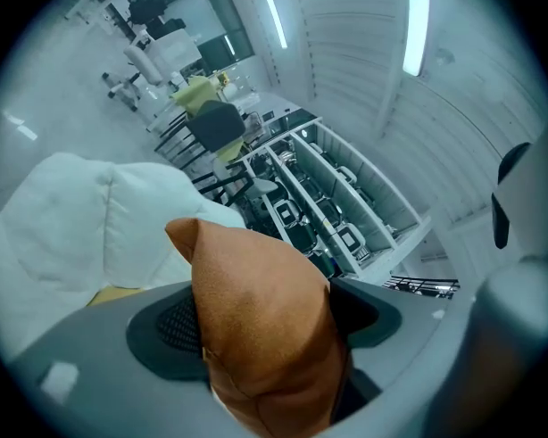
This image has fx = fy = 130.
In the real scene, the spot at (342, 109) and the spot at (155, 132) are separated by 123.0 in, point to point.
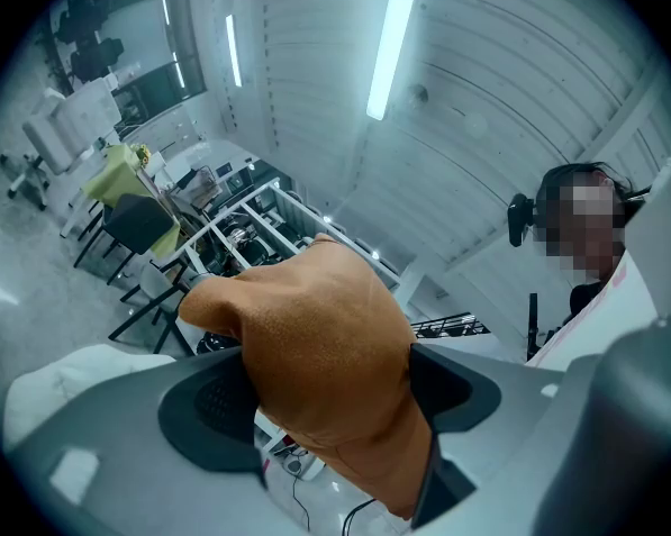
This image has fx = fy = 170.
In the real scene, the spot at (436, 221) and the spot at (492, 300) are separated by 60.5 in, point to point.
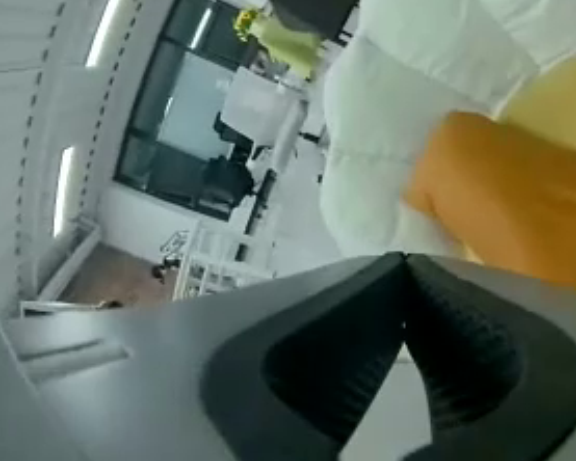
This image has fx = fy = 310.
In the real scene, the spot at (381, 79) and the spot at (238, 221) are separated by 201.8 in, point to point.
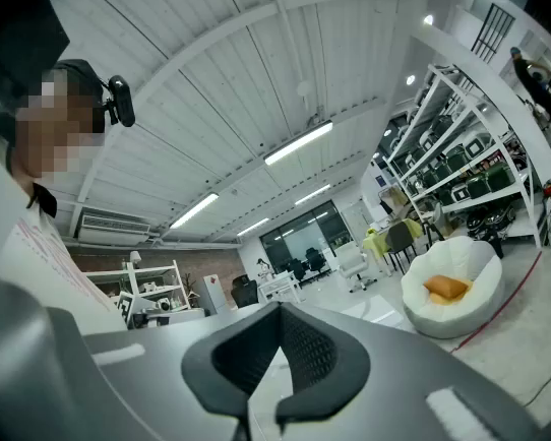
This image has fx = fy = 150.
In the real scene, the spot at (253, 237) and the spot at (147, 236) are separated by 121.3 in, point to point.
